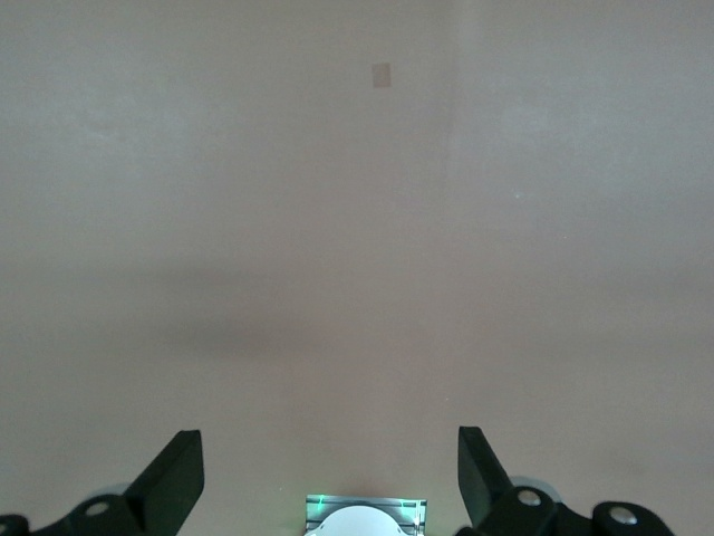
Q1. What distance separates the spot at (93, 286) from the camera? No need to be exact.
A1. 25 inches

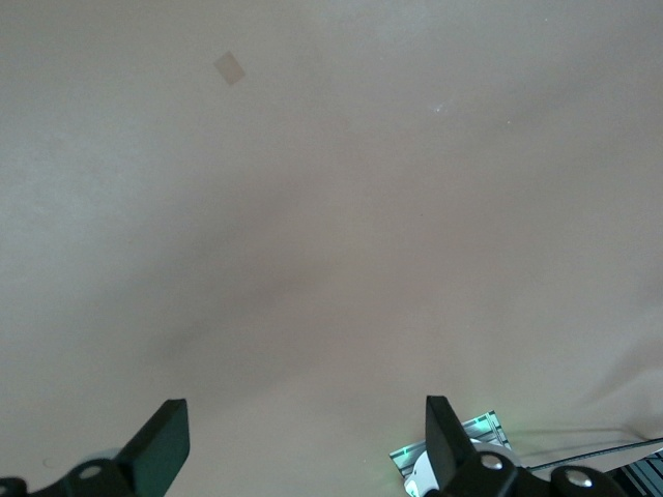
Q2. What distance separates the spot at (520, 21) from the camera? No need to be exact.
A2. 18 inches

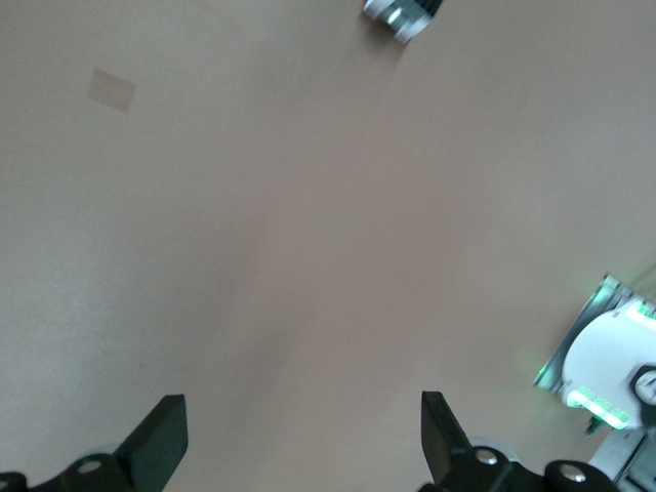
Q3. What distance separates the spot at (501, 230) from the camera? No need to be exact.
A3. 19 inches

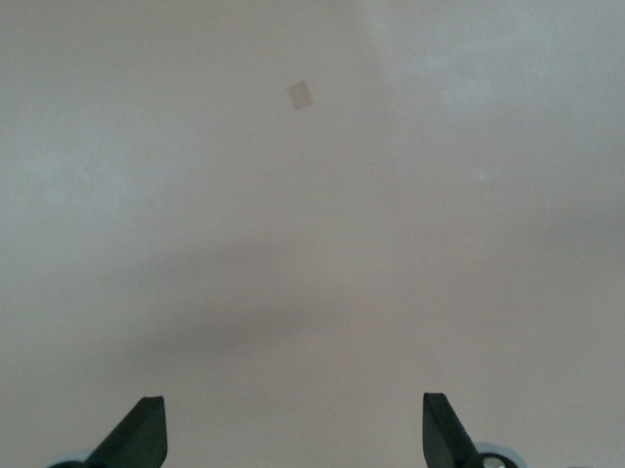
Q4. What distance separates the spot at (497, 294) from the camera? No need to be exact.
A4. 22 inches

